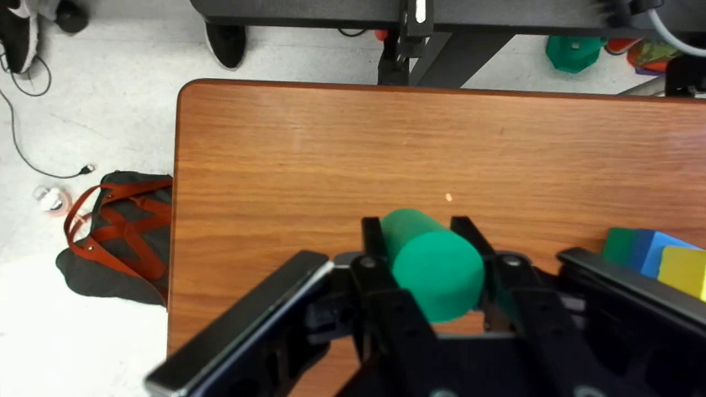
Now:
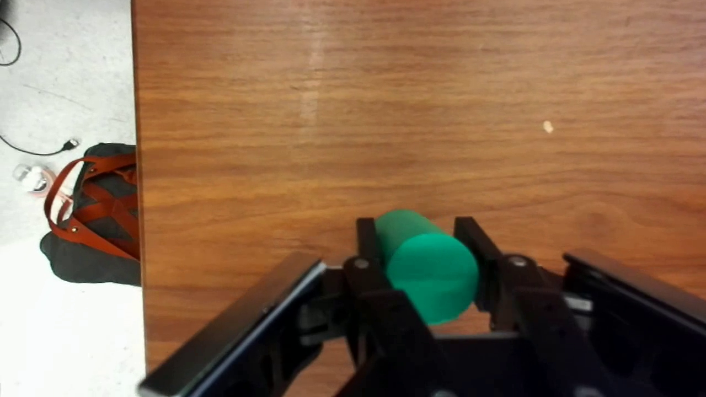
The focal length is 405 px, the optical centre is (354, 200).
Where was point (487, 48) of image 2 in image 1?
[409, 144]
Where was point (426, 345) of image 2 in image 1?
on the gripper
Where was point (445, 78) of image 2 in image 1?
[381, 162]
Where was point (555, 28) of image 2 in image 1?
[453, 134]
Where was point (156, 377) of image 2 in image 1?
on the gripper
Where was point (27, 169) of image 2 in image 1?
[46, 189]
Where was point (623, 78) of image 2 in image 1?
[498, 167]
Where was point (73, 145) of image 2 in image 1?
[89, 170]
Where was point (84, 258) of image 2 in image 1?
[95, 273]
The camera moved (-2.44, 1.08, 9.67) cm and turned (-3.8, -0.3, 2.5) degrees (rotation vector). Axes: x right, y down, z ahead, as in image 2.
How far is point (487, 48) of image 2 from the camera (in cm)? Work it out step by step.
Same point in image 1: (409, 144)
Lens distortion: small
With the camera's turn undone = (409, 144) rotated by (3.8, 0.3, -2.5) degrees = (409, 114)
Parallax in x = 409 - 487 = -78 px
Pixels from centre = 409 - 354 = 55 px
Depth = (focal length * move right - pixels from centre * move ahead) / parallax = (405 * (-2.44) - 55 * 9.67) / (-78) = (-988.2 - 531.85) / (-78) = -1520.05 / (-78) = 19.5 cm
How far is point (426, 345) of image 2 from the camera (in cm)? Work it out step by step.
Same point in image 1: it moves with the camera, so can't triangulate
Estimated depth ~ 8.2 cm
